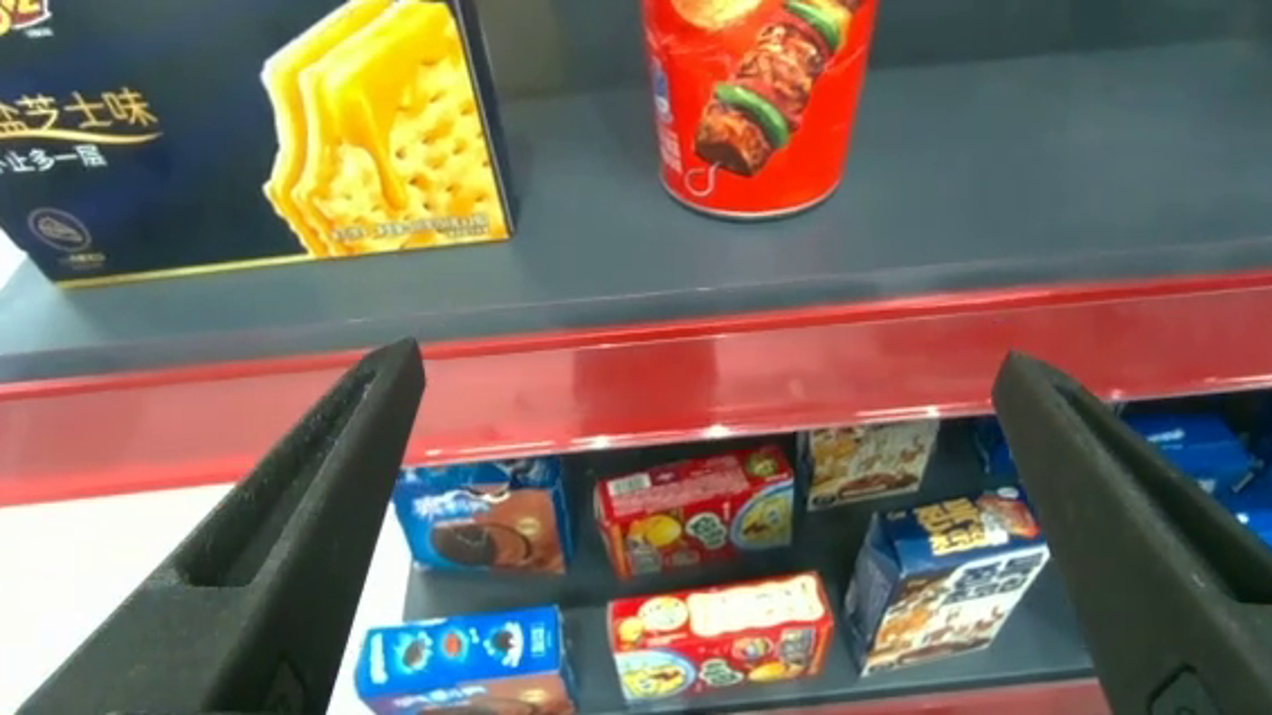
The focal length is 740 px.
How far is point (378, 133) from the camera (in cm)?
22.5
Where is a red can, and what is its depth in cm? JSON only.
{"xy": [756, 59], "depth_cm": 21.1}
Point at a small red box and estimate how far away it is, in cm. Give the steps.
Position in the image: (702, 509)
Endpoints: (601, 529), (791, 494)
Size in the image = sqrt((791 - 601)^2 + (529 - 494)^2) = 193 px
Real size: about 14.2 cm
Distance from the camera = focal length * real size / size in the image = 740 * 14.2 / 193 = 54.4 cm
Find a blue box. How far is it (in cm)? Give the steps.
Position in the image: (466, 673)
Endpoints: (359, 690), (565, 656)
Size in the image = sqrt((565 - 359)^2 + (690 - 656)^2) = 209 px
Real size: about 13.3 cm
Distance from the camera = focal length * real size / size in the image = 740 * 13.3 / 209 = 47.1 cm
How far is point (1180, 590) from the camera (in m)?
0.08
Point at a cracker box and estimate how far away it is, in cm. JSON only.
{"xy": [178, 136], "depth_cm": 21.9}
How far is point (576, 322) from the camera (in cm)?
23.6
